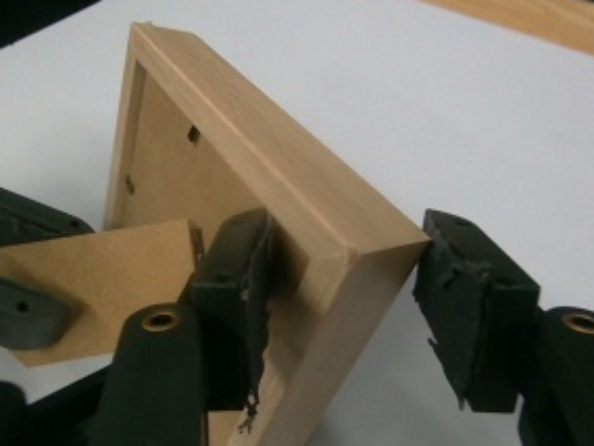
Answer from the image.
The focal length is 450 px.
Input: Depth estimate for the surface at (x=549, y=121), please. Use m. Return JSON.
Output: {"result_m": 0.251}
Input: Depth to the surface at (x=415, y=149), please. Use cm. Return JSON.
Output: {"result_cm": 25.4}
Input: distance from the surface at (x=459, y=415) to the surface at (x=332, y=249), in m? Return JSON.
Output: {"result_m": 0.120}
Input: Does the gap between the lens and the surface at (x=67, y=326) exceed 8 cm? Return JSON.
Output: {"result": true}
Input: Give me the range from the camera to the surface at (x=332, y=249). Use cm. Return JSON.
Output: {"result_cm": 8.1}
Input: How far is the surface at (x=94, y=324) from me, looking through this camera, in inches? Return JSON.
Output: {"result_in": 5.5}
